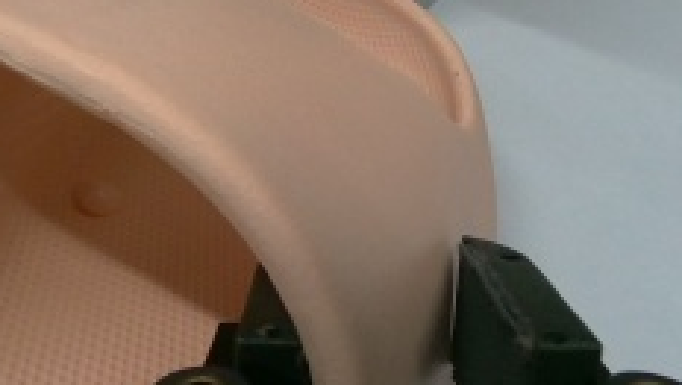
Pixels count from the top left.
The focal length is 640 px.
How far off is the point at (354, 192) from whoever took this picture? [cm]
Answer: about 6.8 cm
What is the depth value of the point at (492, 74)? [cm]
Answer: about 22.0 cm
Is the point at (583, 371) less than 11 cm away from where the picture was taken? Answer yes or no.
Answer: yes
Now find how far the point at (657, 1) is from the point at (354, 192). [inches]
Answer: about 9.9 in
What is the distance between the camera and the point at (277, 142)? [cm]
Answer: about 6.2 cm
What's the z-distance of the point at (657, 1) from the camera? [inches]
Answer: about 10.6 in
